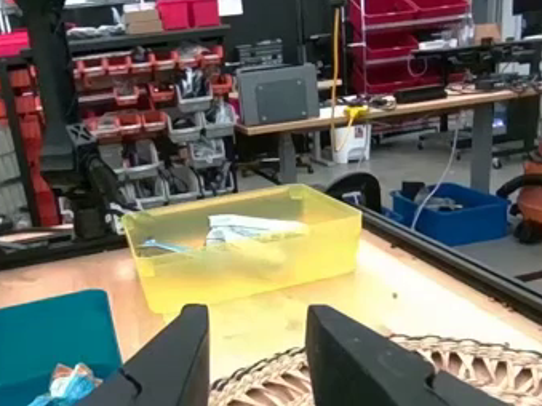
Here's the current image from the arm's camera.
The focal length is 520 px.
**Question:** Am I right that pixel column 294, row 83 is closer to the camera than pixel column 237, row 331, or not? True or false?
**Answer:** false

**Question:** Please determine how far apart pixel column 294, row 83 and pixel column 450, row 222 are. No need to be exact.
**Answer:** It comes to 114 cm.

**Question:** Which object has the greater depth, pixel column 13, row 387 or pixel column 450, row 222?
**Answer:** pixel column 450, row 222

**Question:** Please report the distance between the lens and pixel column 310, row 286. No need to be exact.
**Answer:** I'd estimate 58 cm.

**Question:** What's the length of the vector from pixel column 310, row 286 to pixel column 349, row 261? No need to be exact.
**Answer:** Approximately 6 cm.

